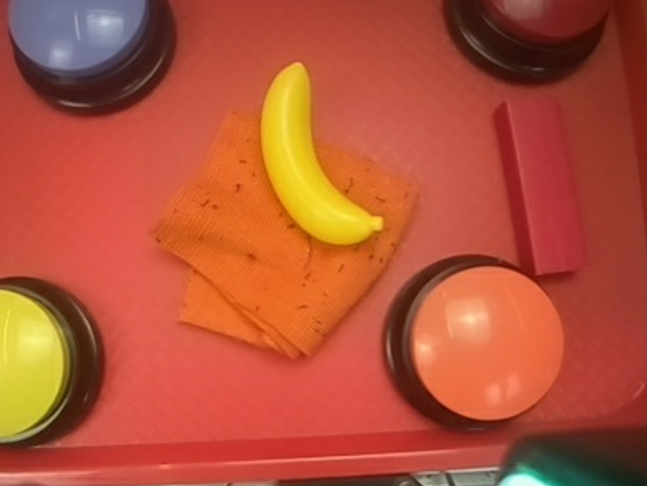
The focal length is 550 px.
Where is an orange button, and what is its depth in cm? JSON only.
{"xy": [486, 343], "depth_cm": 24.4}
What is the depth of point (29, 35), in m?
0.260
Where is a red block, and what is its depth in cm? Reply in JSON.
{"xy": [538, 187], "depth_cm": 26.8}
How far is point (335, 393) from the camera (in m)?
0.278
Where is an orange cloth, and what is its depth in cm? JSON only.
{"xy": [283, 243], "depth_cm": 26.5}
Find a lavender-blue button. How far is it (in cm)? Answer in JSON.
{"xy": [83, 12], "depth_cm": 25.9}
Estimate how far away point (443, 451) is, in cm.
26.3
